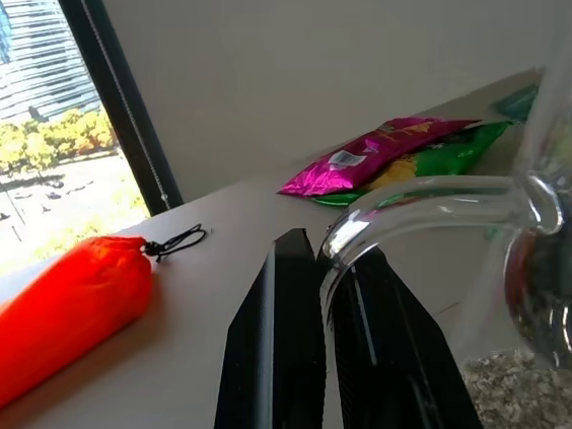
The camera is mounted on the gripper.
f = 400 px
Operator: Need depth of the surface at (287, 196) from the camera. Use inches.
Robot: About 20.5 inches.
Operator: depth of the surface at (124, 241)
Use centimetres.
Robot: About 37.9 centimetres.
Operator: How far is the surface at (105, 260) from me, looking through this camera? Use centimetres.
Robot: About 34.4 centimetres.
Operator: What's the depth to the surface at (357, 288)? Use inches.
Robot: About 2.8 inches.
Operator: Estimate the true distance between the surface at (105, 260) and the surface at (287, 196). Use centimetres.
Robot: About 24.7 centimetres.
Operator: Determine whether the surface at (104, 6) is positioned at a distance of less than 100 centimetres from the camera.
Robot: Yes.
